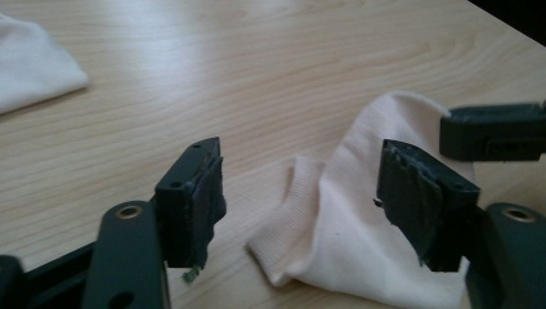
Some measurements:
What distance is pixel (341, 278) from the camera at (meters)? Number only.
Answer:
0.127
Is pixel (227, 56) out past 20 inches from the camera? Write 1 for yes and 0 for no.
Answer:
0
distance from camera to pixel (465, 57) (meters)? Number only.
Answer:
0.322
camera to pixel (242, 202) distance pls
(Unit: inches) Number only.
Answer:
5.9
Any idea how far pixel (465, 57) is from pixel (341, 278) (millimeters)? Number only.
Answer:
323
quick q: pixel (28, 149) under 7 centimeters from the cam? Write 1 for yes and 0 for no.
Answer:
0
